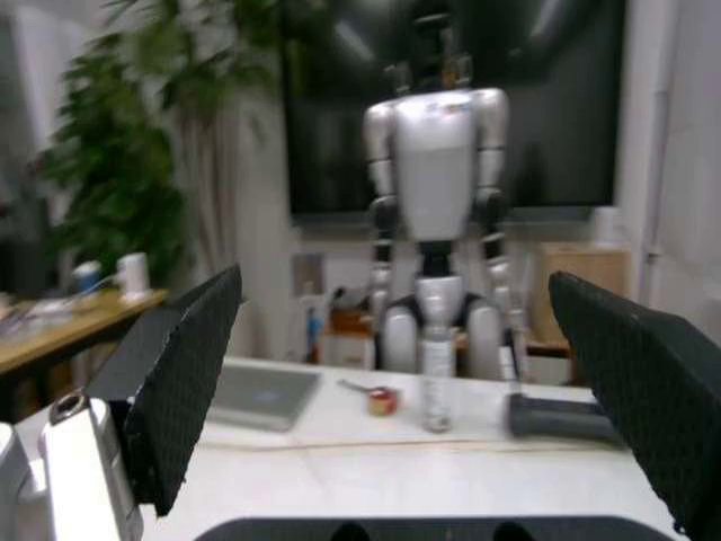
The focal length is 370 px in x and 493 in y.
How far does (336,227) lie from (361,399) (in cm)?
184.7

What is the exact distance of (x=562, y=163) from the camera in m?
1.963

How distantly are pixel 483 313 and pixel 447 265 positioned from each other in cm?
13.9

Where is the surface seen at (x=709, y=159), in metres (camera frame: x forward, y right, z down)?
(1.296, 1.273, -0.310)

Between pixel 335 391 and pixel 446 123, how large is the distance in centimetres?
55.8

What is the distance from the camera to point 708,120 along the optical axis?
1298 millimetres

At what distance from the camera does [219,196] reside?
2707mm

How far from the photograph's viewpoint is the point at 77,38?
277.3cm

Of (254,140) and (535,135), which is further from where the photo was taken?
(254,140)

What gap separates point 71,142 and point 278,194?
1.289 m

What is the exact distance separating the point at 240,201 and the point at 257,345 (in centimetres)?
88.4

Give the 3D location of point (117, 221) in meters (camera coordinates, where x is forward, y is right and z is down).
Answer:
(2.323, -1.533, -0.254)

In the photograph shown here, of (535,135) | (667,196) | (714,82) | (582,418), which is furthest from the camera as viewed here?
(535,135)

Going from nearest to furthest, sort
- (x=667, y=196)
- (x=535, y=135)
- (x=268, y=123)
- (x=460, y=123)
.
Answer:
(x=460, y=123) → (x=667, y=196) → (x=535, y=135) → (x=268, y=123)

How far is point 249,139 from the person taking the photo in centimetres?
269.5

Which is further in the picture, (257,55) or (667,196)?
(257,55)

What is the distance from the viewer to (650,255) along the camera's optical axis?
173.4 centimetres

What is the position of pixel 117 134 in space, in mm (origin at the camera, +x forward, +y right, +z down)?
(2275, -1504, -659)

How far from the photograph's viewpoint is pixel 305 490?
59.2 centimetres

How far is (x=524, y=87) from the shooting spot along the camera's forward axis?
1.952 meters

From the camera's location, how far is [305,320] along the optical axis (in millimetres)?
2773

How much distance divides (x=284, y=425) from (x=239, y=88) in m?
2.153
